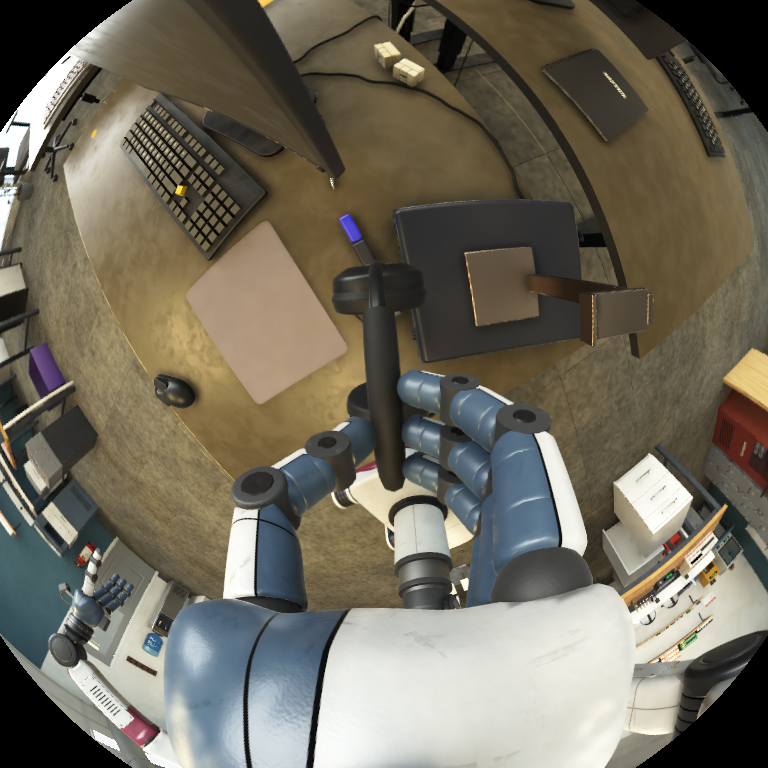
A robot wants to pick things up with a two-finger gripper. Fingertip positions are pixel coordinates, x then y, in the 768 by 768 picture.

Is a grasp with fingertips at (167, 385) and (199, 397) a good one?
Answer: No

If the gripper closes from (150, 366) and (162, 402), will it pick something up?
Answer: No

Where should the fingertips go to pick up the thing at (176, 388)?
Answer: [[181, 371], [184, 410]]

